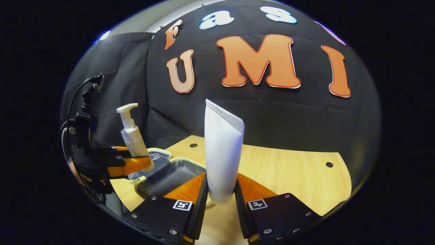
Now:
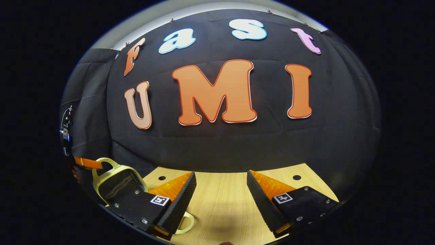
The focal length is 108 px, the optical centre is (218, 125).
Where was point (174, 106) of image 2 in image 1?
[217, 70]
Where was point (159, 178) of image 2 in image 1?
[190, 145]
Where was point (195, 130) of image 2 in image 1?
[238, 92]
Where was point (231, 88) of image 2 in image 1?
[275, 55]
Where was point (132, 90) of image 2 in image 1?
[175, 58]
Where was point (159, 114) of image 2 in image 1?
[201, 78]
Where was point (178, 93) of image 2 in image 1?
[224, 58]
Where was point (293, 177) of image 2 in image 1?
[326, 164]
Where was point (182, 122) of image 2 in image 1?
[226, 83]
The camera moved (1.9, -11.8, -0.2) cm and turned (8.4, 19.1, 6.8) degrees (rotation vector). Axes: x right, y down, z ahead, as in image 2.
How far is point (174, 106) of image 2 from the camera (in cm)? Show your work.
Match in image 1: (217, 70)
Lens distortion: too large to triangulate
Depth ≈ 45.1 cm
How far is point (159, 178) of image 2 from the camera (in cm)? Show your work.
Match in image 1: (190, 145)
Lens distortion: too large to triangulate
Depth ≈ 54.3 cm
